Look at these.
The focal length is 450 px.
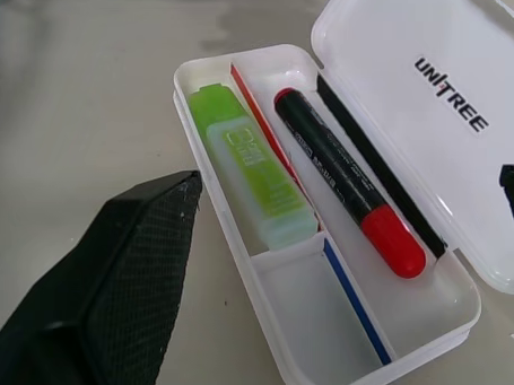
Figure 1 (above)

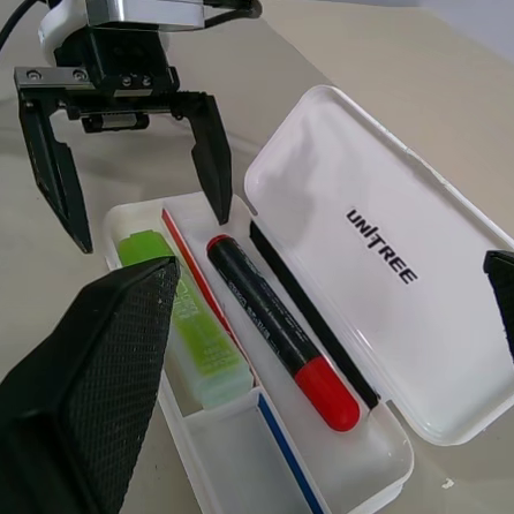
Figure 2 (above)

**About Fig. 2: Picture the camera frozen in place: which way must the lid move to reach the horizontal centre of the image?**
left

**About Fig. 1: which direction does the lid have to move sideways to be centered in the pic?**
left

